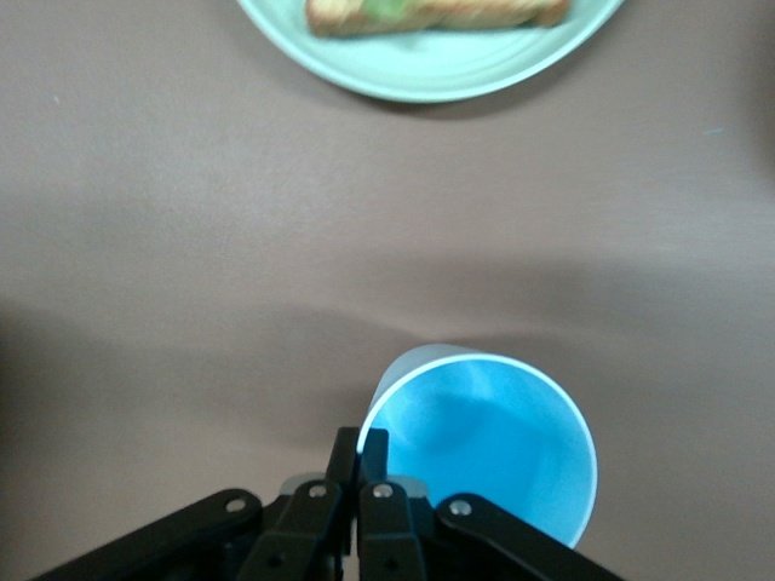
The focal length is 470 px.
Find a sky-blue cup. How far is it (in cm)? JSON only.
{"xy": [484, 454], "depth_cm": 20.5}
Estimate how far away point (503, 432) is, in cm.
20.2
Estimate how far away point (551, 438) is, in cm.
16.6
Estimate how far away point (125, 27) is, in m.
0.228
